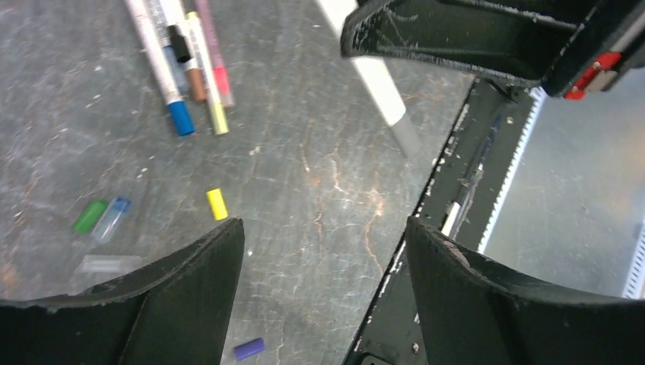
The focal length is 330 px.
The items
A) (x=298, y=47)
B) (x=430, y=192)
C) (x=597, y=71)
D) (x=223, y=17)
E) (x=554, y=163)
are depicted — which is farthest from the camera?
(x=554, y=163)

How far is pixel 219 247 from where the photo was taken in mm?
114

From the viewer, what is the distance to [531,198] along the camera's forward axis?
0.51m

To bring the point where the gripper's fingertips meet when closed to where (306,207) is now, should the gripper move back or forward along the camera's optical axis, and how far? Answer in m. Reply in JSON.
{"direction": "forward", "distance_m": 0.222}

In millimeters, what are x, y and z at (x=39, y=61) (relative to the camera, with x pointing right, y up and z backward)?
(-251, 106, -284)

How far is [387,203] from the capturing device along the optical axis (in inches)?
16.19

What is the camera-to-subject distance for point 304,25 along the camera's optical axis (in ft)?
1.24

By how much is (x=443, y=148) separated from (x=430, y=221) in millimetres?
102

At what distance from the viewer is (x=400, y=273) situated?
415mm

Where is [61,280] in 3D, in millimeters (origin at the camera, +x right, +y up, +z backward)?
(-234, -86, -286)

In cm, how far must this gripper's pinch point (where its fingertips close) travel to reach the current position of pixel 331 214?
23.5

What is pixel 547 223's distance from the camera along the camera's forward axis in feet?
1.69

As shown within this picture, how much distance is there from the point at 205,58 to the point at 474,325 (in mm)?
333

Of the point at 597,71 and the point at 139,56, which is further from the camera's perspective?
the point at 139,56

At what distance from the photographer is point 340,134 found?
0.39 metres

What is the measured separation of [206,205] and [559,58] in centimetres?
30.6

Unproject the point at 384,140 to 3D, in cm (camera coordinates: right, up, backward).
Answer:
(7.1, 5.4, -41.2)

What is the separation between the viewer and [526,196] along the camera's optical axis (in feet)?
1.65

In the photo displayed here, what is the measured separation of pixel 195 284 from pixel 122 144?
271 mm

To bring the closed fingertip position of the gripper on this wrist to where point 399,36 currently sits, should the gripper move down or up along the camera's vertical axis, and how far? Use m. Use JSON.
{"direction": "up", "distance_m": 0.072}

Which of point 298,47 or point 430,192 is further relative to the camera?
point 430,192

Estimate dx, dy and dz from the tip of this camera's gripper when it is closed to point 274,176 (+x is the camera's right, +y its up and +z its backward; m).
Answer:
(-0.056, 0.027, -0.210)

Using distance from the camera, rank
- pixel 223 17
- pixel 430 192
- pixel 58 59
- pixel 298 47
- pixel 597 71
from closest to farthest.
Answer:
1. pixel 597 71
2. pixel 58 59
3. pixel 223 17
4. pixel 298 47
5. pixel 430 192

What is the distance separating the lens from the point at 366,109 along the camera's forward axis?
1.325 ft

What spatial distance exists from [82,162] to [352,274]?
11.72 inches

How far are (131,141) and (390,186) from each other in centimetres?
28.8

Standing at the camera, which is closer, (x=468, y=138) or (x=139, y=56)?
(x=139, y=56)
